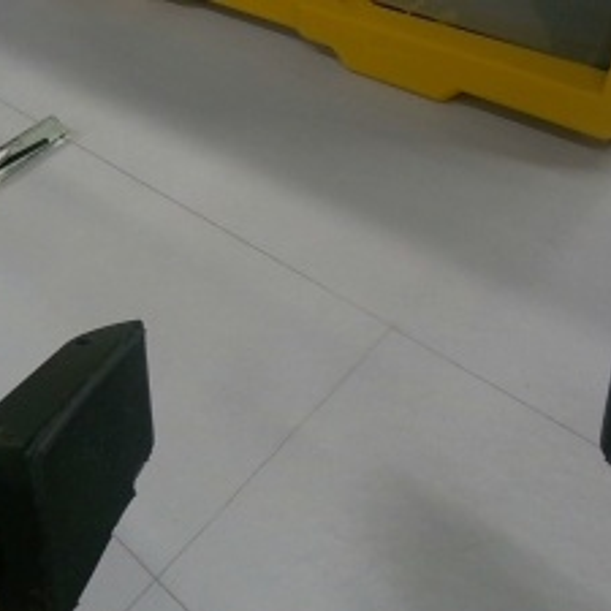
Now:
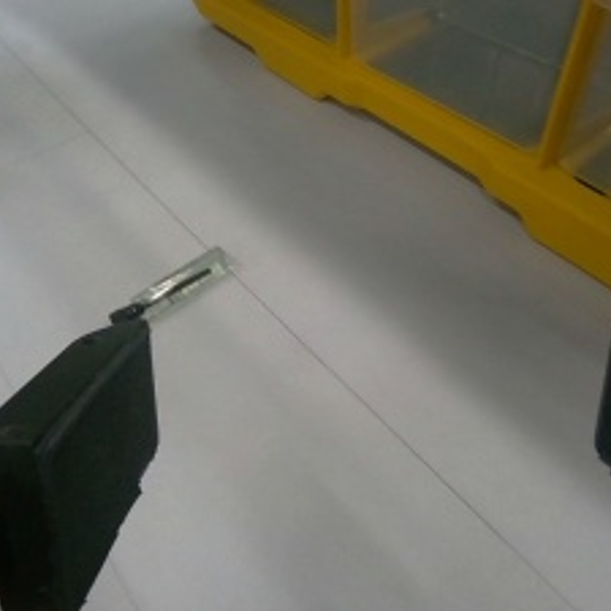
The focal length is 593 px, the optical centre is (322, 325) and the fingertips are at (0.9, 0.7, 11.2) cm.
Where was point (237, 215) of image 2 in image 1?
[71, 97]
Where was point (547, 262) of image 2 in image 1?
[367, 87]
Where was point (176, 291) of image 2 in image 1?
[16, 160]
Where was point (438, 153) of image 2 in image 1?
[257, 15]
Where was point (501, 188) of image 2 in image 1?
[313, 28]
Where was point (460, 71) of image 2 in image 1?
out of view
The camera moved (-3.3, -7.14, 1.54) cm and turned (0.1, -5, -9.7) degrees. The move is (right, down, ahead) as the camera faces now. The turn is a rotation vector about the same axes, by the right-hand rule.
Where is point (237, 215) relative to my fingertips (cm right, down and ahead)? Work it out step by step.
Match in image 1: (71, 97)
Lens distortion: small
Without the rotation = (71, 97) rotated by (-0.1, 5, 9.7) degrees = (170, 71)
Disparity in y = 71 − 215 = -144 px
Pixels from centre = 71 − 325 = -254 px
Depth = (focal length × move down − pixels from centre × move ahead) / disparity = (593 × (-7.14) − (-254) × 1.54) / (-144) = (-4234.02 − (-391.16)) / (-144) = -3842.86 / (-144) = 26.7 cm
Right of the camera = (x − centre x) × depth / focal length = (237 − 322) × 26.7 / 593 = -3.8 cm
Down from the camera = (y − centre y) × depth / focal length = (215 − 325) × 26.7 / 593 = -5.0 cm
From the fingertips = (right, down, depth) − fingertips = (-3.8, -5.0, 26.7) − (0.9, 0.7, 11.2) = (-4.7, -5.7, 15.5) cm
Between the fingers? no
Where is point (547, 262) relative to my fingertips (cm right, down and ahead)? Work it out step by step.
Match in image 1: (367, 87)
Lens distortion: small
Without the rotation = (367, 87) rotated by (-0.1, 5, 9.7) degrees = (459, 101)
Disparity in y = 101 − 262 = -161 px
Pixels from centre = 101 − 325 = -224 px
Depth = (focal length × move down − pixels from centre × move ahead) / disparity = (593 × (-7.14) − (-224) × 1.54) / (-161) = (-4234.02 − (-344.96)) / (-161) = -3889.06 / (-161) = 24.2 cm
Right of the camera = (x − centre x) × depth / focal length = (547 − 322) × 24.2 / 593 = 9.2 cm
Down from the camera = (y − centre y) × depth / focal length = (262 − 325) × 24.2 / 593 = -2.6 cm
From the fingertips = (right, down, depth) − fingertips = (9.2, -2.6, 24.2) − (0.9, 0.7, 11.2) = (8.3, -3.3, 13.0) cm
Between the fingers? no
